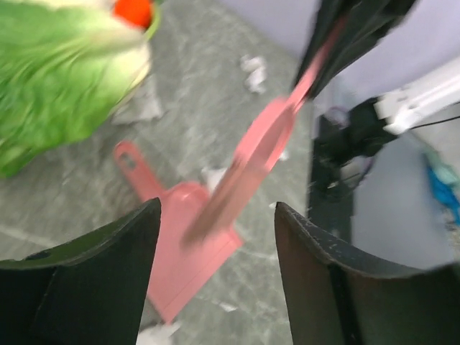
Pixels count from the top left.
I need the distance between the fingertips and the brush seen at (251, 158). (in cm) Round it. Reply in plain English.
Answer: Straight-line range from the fingertips to the brush seen at (251, 158): 4 centimeters.
